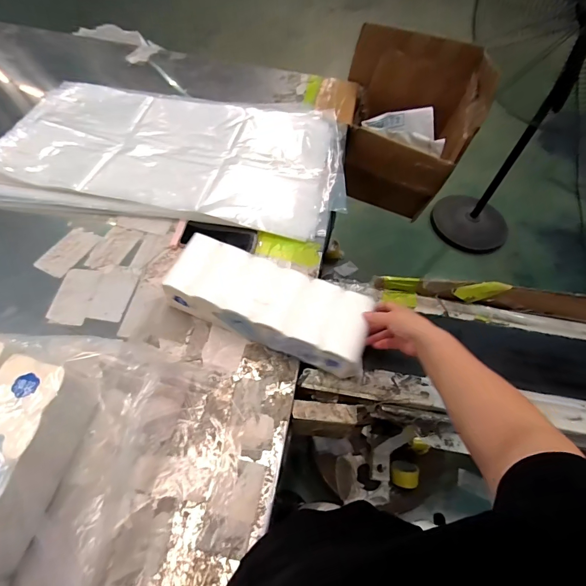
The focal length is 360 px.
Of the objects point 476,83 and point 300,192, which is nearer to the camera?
point 300,192

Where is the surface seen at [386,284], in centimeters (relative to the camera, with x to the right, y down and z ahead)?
(19.4, -1.9, 74.9)

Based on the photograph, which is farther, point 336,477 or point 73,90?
point 336,477

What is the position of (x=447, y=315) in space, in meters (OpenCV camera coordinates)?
(0.314, 0.045, 0.735)

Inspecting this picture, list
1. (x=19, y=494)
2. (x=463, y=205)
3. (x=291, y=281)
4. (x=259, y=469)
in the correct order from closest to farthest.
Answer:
(x=19, y=494) < (x=259, y=469) < (x=291, y=281) < (x=463, y=205)

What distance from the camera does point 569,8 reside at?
3.410ft

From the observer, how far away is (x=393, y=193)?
1224 millimetres

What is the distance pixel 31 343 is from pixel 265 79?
1.037 metres

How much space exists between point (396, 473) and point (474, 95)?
117.0cm

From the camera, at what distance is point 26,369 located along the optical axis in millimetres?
514

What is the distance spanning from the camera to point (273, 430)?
24.01 inches

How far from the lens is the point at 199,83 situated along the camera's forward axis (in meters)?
1.231

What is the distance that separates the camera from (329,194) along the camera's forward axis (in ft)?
2.987

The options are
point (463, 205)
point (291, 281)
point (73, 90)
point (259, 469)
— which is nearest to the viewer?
point (259, 469)

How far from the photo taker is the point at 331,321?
61.5 cm

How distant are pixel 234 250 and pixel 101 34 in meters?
1.334

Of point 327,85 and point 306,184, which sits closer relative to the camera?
point 306,184

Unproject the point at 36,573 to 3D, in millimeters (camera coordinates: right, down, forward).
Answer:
(-330, 361, 466)

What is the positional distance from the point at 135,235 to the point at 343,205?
507mm

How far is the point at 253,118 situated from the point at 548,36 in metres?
0.974

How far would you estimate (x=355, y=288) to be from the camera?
75.7 centimetres

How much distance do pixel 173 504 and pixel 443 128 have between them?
4.223 ft

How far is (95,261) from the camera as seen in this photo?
2.521 feet
